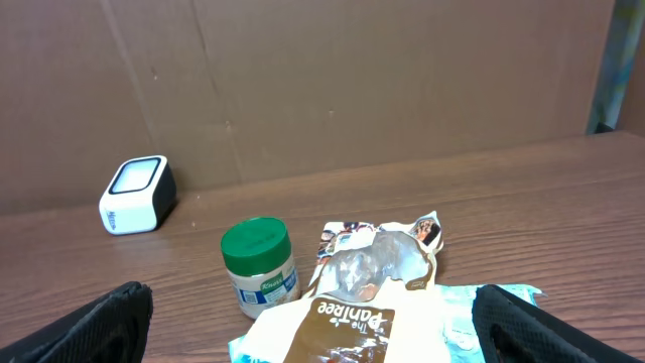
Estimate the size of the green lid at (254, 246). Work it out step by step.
Physical span ≈ 6.2 cm
Endpoints: (222, 255), (289, 237)
Span in the image = √((289 − 222)² + (255 − 237)²) = 69 px
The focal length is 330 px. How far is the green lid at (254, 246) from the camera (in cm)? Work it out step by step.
Depth = focal length × physical span / span in the image = 330 × 6.2 / 69 = 29.7 cm
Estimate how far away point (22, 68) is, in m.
0.570
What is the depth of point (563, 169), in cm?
50.9
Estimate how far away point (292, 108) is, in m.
0.596
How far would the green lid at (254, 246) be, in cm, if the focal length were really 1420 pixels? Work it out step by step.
Depth = focal length × physical span / span in the image = 1420 × 6.2 / 69 = 127.6 cm
